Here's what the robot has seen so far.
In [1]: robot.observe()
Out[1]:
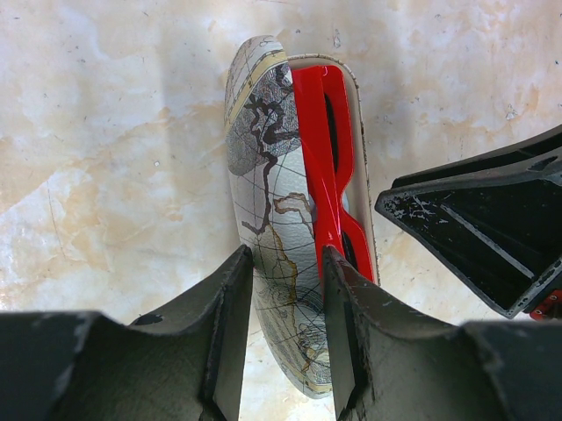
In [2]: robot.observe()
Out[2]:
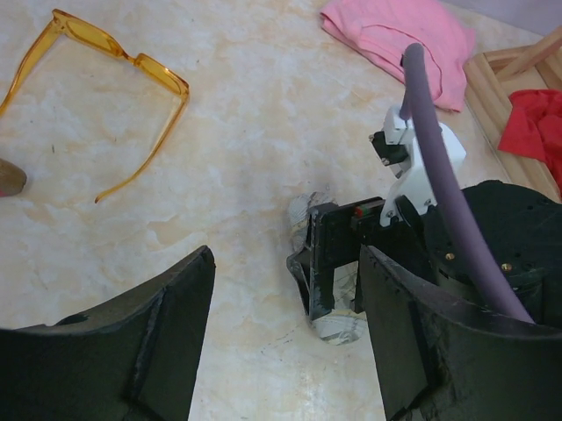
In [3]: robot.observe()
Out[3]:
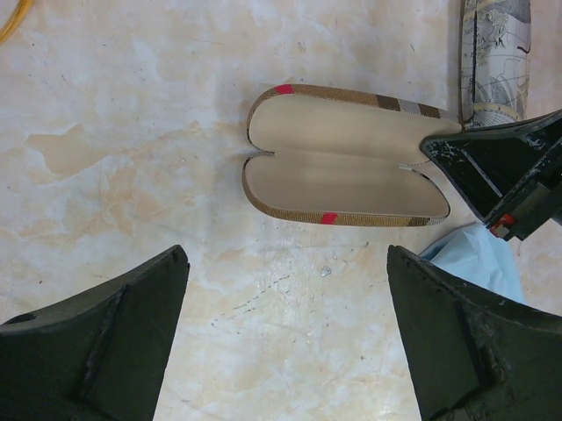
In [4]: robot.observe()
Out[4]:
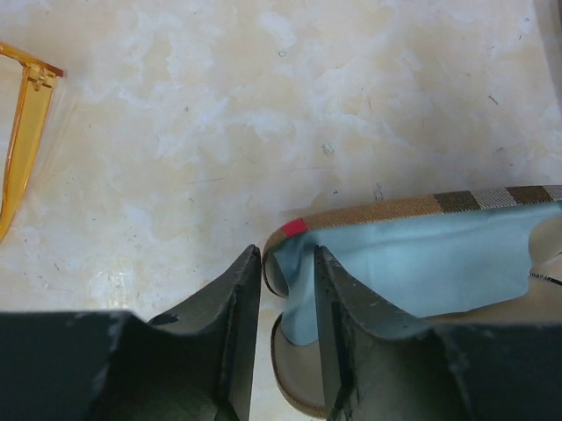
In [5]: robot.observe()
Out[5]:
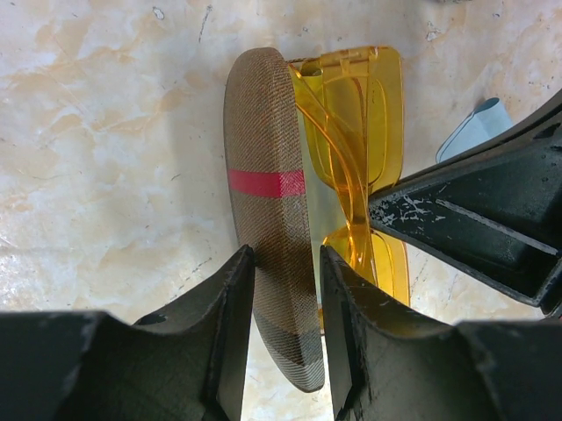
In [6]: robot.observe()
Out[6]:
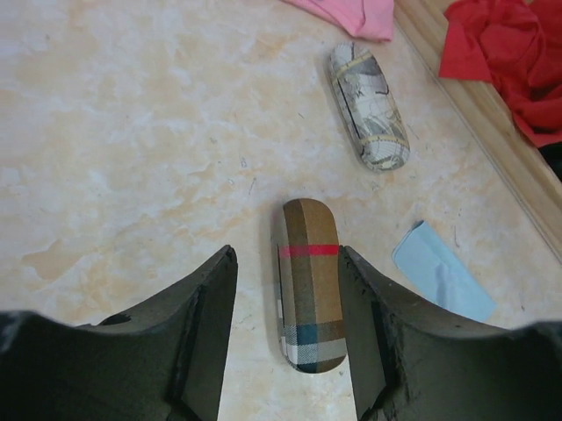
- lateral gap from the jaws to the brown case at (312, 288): right 0.022 m
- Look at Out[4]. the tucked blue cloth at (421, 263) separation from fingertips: 0.065 m
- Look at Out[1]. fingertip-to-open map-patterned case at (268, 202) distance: 0.031 m
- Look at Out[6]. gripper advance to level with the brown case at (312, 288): 0.062 m
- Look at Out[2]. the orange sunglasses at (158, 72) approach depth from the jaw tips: 0.262 m
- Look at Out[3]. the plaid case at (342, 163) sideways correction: right 0.043 m
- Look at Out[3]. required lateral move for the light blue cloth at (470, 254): right
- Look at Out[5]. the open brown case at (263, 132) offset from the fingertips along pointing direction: 0.022 m
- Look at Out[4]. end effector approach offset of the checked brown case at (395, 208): 0.009 m
